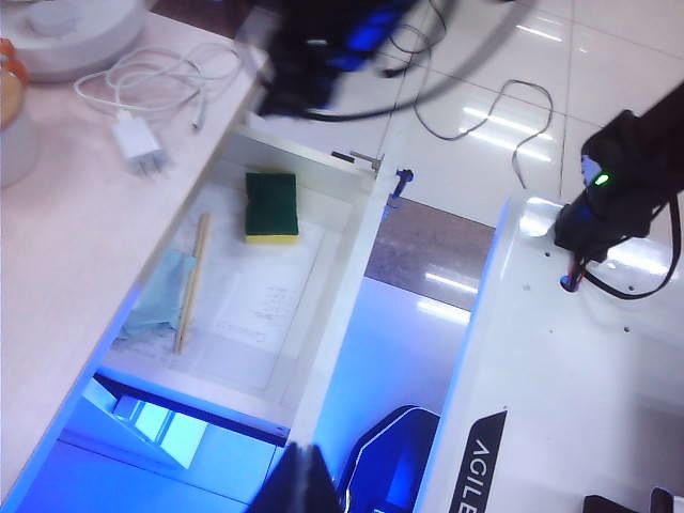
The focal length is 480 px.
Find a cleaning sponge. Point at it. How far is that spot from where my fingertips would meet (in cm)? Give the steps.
Where the fingertips would meet: pixel (303, 452), depth: about 9.5 cm
Cleaning sponge: pixel (273, 206), depth: about 67.2 cm
Ahead = object depth - fingertip depth = 67.2 - 9.5 = 57.7 cm
Right of the fingertips: about -9.9 cm
Down from the fingertips: about -10.9 cm
Straight-line distance = sqrt(ahead^2 + right^2 + down^2) = sqrt(57.7^2 + (-9.9)^2 + (-10.9)^2) = 59.5 cm
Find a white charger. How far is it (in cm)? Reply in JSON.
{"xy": [140, 144], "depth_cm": 47.8}
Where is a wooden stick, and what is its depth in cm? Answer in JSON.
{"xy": [193, 280], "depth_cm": 61.9}
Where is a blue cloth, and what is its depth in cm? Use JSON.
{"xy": [161, 294], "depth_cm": 58.2}
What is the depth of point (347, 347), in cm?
122.9
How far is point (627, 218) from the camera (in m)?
0.444
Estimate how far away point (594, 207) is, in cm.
45.0
